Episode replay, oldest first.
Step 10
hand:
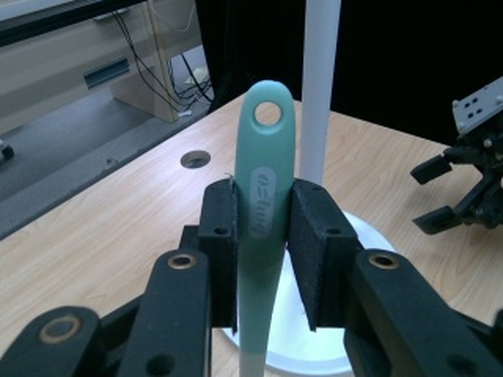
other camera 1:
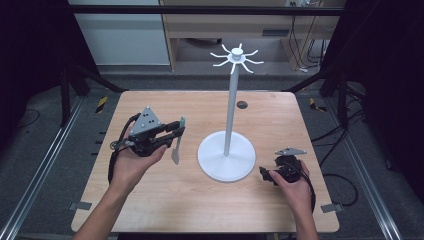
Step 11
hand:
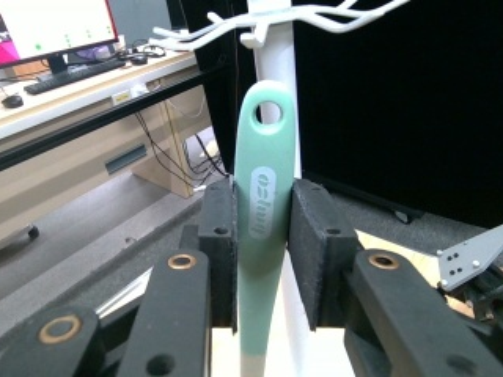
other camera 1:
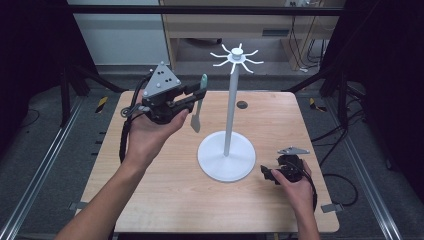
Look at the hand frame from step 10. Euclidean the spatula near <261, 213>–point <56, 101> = 1497 mm
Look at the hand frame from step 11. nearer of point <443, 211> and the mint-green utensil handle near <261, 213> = The mint-green utensil handle near <261, 213>
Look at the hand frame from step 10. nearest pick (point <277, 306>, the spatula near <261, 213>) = The spatula near <261, 213>
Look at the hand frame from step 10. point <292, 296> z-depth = 347 mm
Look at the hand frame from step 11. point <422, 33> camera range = 1032 mm
